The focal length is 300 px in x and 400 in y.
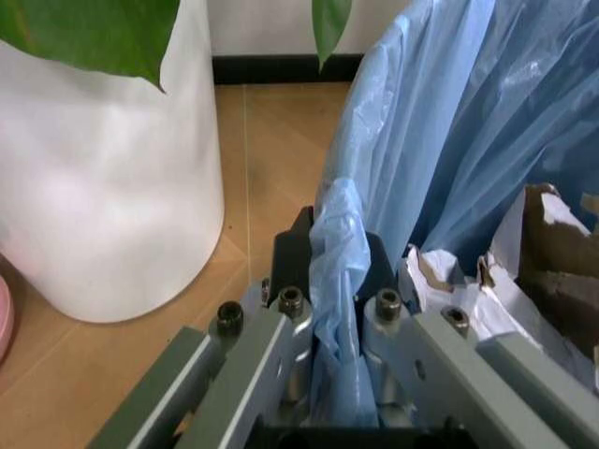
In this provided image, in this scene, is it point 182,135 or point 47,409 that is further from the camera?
point 47,409

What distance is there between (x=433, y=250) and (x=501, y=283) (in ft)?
0.15

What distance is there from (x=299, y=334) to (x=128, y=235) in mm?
365

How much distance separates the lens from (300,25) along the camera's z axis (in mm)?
763

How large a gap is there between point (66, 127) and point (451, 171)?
0.33 meters

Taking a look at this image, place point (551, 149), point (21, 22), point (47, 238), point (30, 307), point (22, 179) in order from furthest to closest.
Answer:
point (30, 307), point (47, 238), point (22, 179), point (551, 149), point (21, 22)

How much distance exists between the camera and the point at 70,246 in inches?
14.40

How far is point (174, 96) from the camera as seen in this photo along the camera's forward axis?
1.114 feet

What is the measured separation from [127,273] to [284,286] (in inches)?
15.62

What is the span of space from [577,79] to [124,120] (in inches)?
13.93

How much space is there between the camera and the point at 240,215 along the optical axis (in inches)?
24.01

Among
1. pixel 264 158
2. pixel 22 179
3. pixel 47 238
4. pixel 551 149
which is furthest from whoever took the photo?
pixel 264 158

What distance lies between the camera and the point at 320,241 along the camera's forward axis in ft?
0.33

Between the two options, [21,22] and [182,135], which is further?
[182,135]

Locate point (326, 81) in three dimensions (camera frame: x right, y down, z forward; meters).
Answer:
(0.081, -0.301, 0.846)

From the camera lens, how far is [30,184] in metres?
0.30

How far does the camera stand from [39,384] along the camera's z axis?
43.9 cm

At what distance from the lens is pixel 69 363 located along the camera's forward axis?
1.494 feet

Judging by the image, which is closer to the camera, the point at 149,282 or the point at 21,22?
the point at 21,22

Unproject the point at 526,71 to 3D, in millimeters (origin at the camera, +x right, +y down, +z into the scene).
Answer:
(123, -62, 162)

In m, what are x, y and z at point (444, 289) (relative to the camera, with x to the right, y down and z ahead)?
(0.103, 0.033, 0.211)

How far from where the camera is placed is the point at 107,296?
17.32 inches

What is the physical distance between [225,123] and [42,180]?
46.6cm
